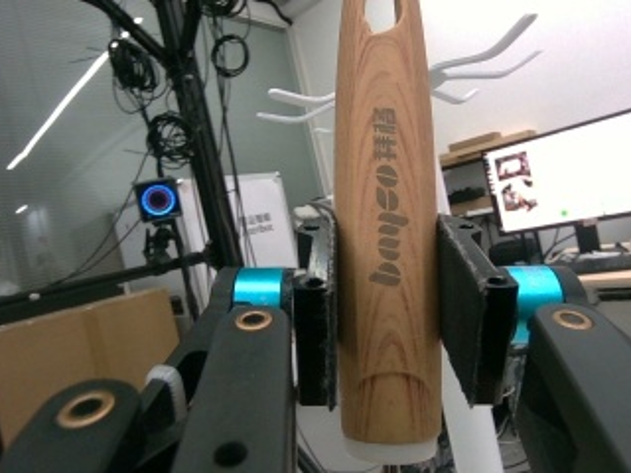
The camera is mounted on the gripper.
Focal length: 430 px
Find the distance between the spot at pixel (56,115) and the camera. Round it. About 246 centimetres.
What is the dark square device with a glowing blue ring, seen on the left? A camera or light on a stand
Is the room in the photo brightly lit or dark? Brightly lit
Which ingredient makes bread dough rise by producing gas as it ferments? Yeast
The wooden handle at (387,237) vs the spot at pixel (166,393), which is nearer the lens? The spot at pixel (166,393).
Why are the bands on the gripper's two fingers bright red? The bands aren't red; they are bright turquoise blue.
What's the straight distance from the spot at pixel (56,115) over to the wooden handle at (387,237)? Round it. About 286 centimetres.
